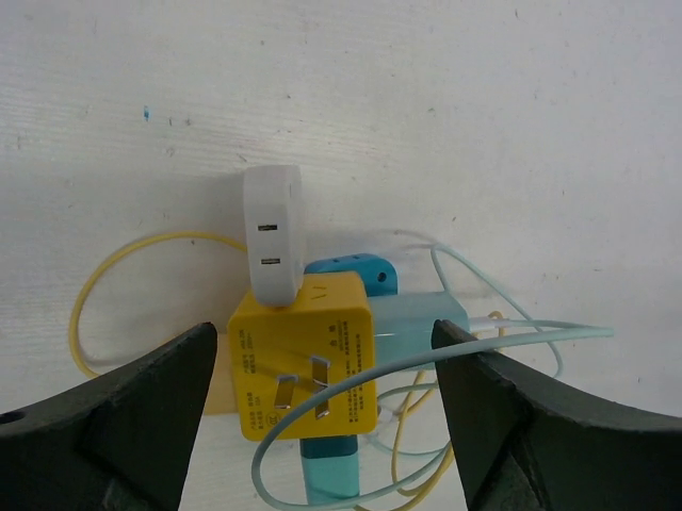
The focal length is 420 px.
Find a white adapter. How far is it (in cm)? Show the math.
Location: (273, 197)
Edges: (271, 165), (278, 305)
Size in pixels = sqrt((278 - 271)^2 + (305 - 165)^2) = 140 px
Real size ≈ 5.4 cm
Depth = focal length * real size / size in pixels = 420 * 5.4 / 140 = 16.2 cm
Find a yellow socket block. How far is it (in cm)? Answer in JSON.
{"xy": [290, 351], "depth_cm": 16.7}
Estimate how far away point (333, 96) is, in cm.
22.6
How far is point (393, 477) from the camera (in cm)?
29.1
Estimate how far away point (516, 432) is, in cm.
8.0
